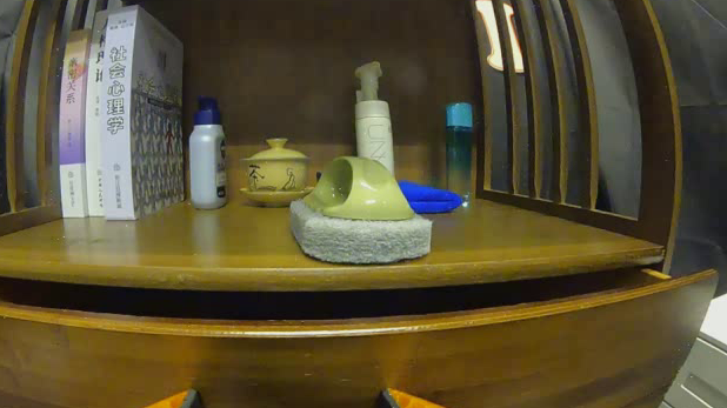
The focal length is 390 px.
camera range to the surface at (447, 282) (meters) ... 0.197
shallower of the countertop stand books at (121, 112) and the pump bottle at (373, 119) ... countertop stand books
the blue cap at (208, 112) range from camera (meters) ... 0.382
